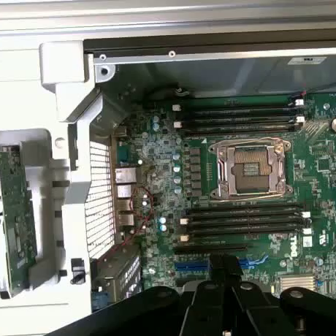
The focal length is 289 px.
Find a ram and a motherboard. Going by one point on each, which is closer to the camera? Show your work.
Ram: pixel (17, 219), depth: about 31.8 cm
Motherboard: pixel (318, 183), depth: about 36.0 cm
Comparison: 31.8 < 36.0
Closer: ram
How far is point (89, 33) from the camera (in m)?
0.372
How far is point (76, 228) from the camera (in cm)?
20.9
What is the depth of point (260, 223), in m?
0.360
